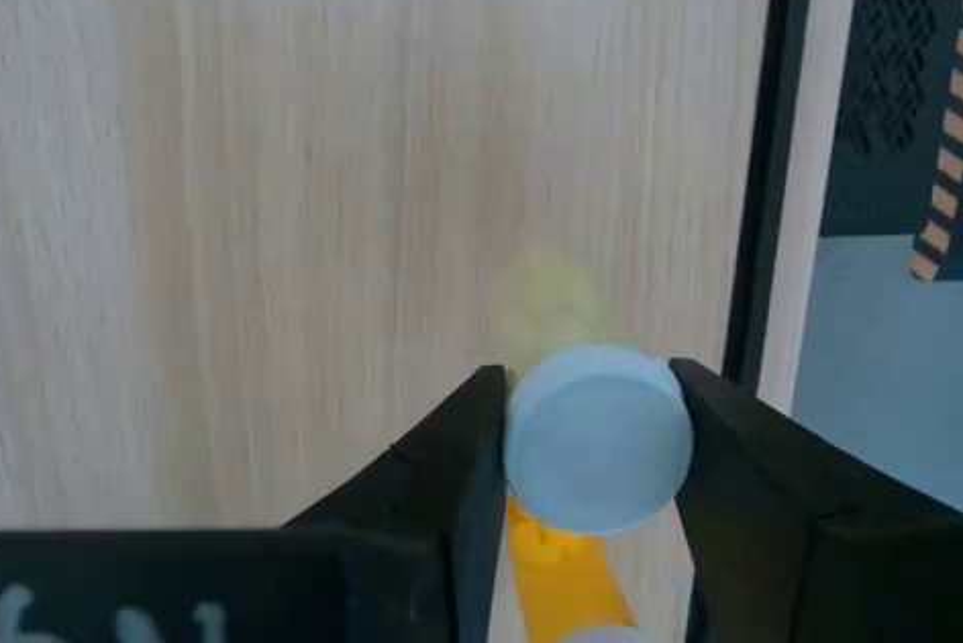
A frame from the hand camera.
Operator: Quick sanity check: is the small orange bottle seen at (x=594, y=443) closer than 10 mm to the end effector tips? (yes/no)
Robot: no
